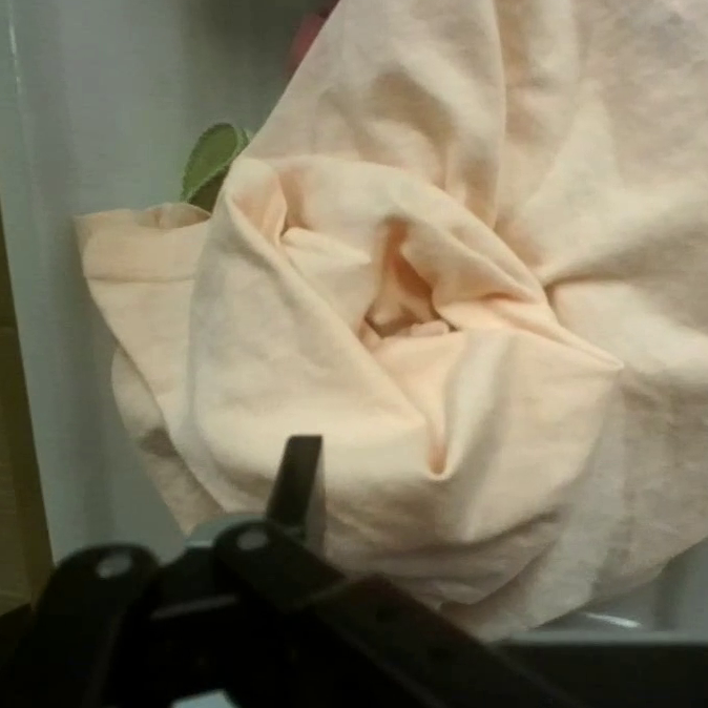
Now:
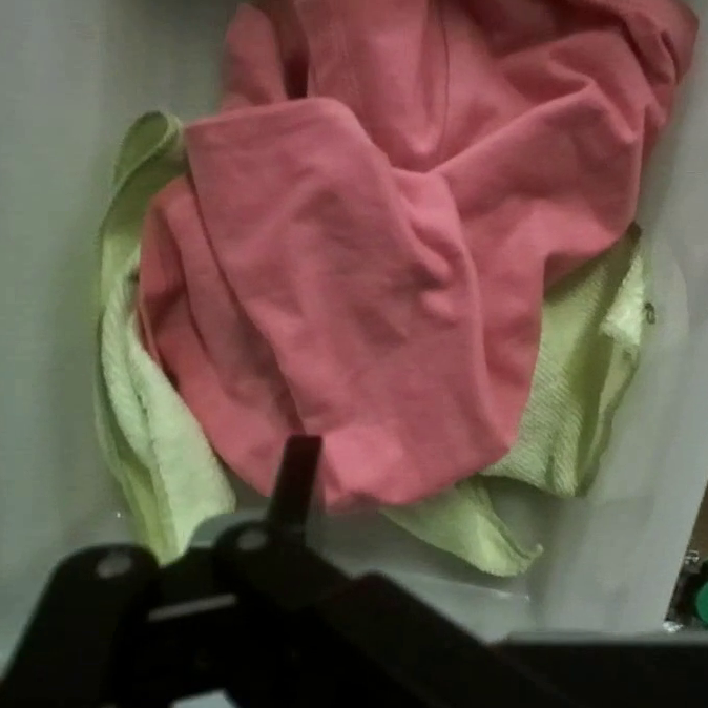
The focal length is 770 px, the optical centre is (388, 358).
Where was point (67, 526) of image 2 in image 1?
hidden
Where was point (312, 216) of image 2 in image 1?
hidden
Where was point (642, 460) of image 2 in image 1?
out of view
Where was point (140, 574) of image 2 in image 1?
on the gripper
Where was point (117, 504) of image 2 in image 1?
hidden
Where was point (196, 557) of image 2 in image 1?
on the gripper
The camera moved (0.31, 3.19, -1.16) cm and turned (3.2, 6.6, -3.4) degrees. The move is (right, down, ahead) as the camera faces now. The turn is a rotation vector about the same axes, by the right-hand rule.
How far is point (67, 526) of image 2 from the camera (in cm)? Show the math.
In image 1: hidden, so can't triangulate
Depth by eye ≈ 35.6 cm
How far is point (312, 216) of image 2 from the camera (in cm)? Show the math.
In image 1: hidden, so can't triangulate
Depth by eye ≈ 26.3 cm
